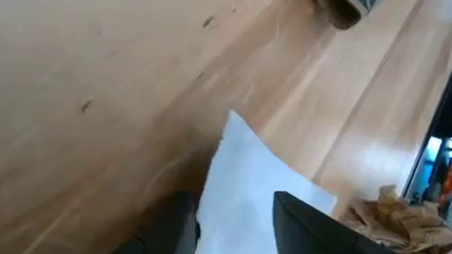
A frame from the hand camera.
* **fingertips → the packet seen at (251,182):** 0.017 meters
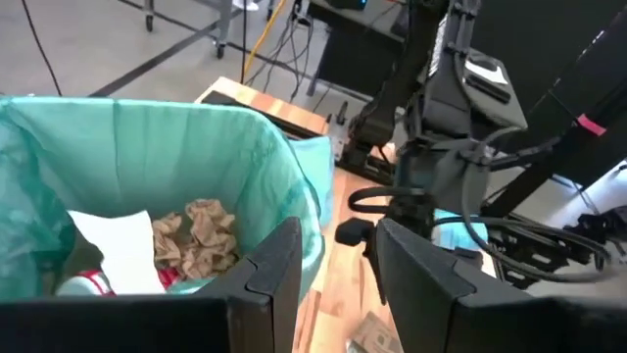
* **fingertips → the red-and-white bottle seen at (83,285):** 0.239 meters
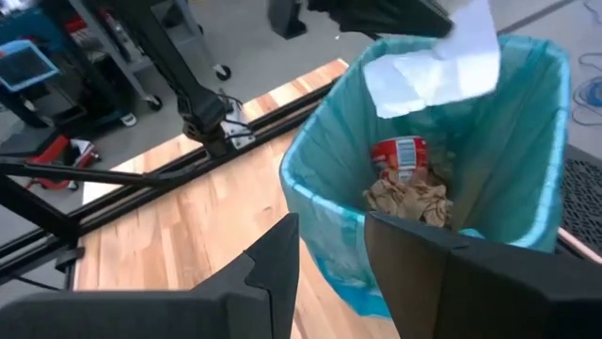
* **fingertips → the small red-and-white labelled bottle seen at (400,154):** 0.259 meters
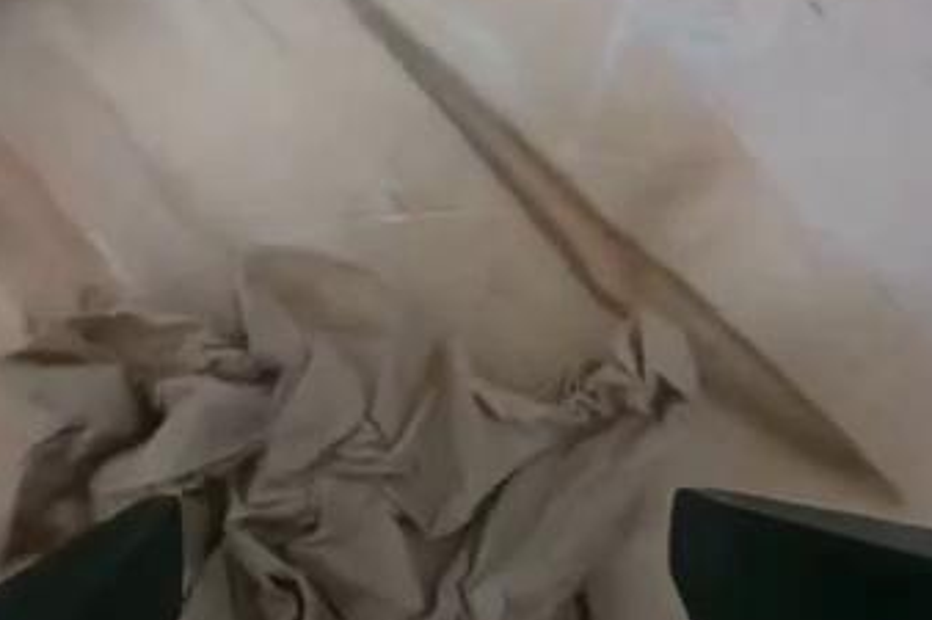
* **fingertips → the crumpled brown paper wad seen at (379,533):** 0.006 meters
